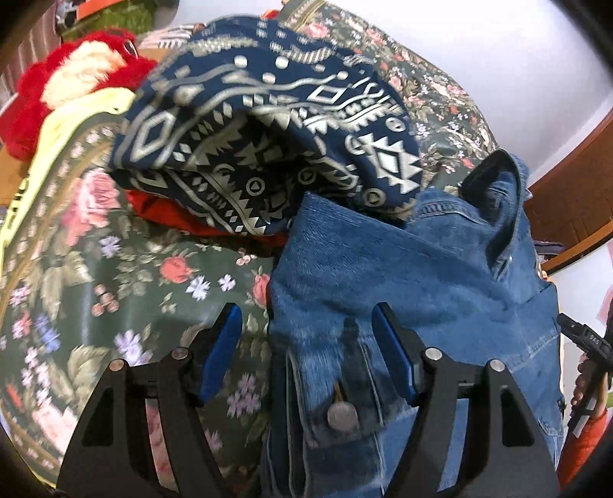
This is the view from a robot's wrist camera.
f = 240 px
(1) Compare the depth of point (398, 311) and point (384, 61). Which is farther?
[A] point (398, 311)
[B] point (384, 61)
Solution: [B] point (384, 61)
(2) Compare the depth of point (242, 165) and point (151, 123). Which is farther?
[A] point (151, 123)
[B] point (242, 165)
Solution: [B] point (242, 165)
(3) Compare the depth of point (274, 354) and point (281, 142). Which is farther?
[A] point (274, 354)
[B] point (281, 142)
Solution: [A] point (274, 354)
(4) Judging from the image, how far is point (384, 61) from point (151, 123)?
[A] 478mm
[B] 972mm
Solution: [A] 478mm
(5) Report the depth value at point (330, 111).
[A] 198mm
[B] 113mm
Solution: [B] 113mm
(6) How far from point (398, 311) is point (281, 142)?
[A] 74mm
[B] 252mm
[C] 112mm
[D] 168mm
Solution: [C] 112mm
